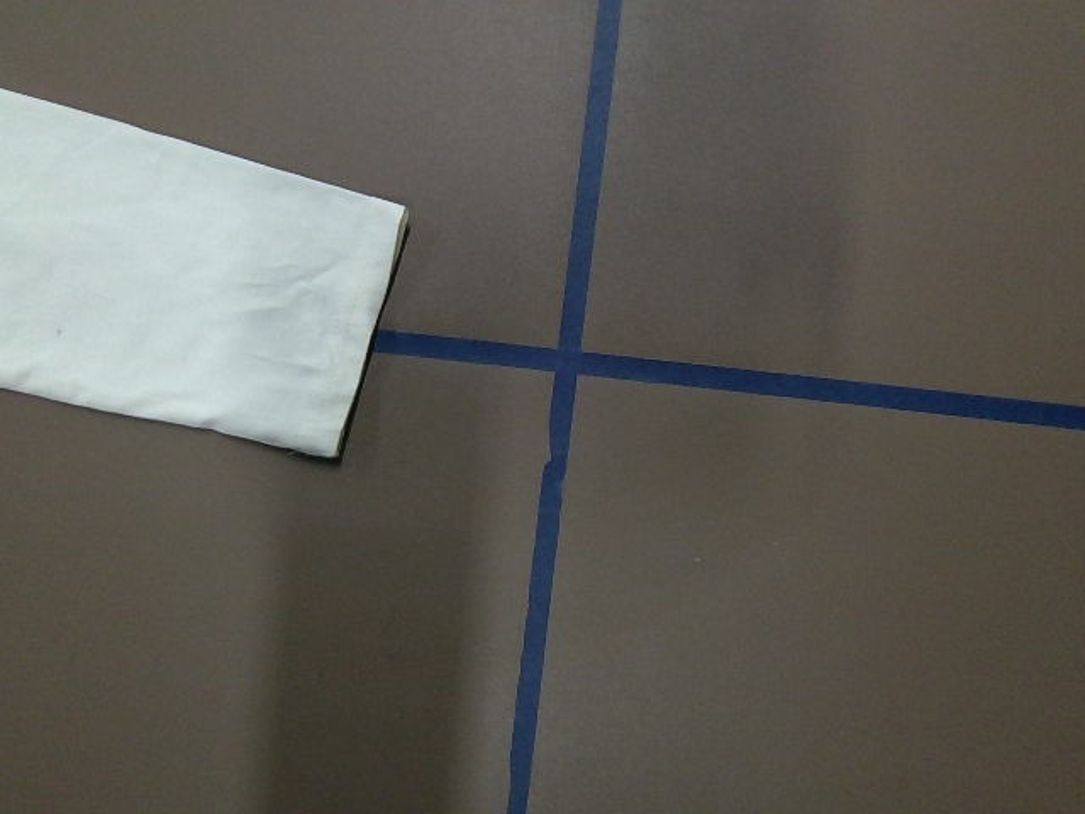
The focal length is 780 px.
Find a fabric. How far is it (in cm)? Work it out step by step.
Pixel: (197, 287)
Edge pixels: (129, 414), (205, 150)
Size in the image = √((205 - 129)² + (414 - 150)²) = 275 px
Actual size ≈ 12.3 cm
Distance from the camera = focal length · actual size / size in the image = 780 · 12.3 / 275 = 34.9 cm
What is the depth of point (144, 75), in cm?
35.0
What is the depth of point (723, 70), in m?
0.339
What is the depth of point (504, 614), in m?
0.347
